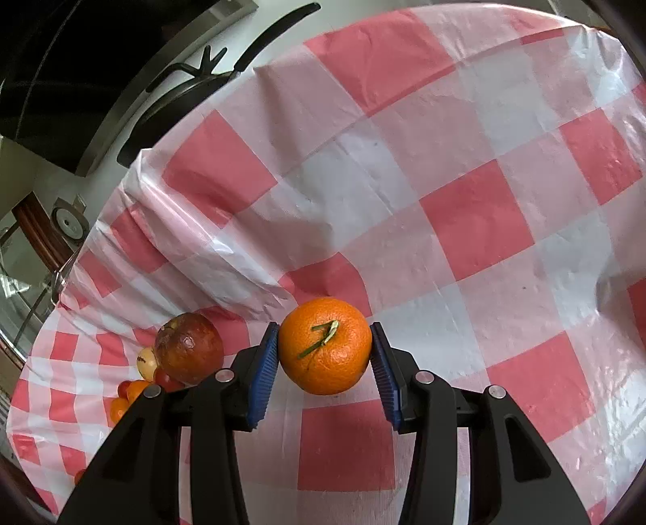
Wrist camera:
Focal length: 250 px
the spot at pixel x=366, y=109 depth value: 9.8 cm
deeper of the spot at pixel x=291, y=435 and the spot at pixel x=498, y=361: the spot at pixel x=291, y=435
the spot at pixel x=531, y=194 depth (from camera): 10.2 cm
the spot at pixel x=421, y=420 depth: 5.9 cm
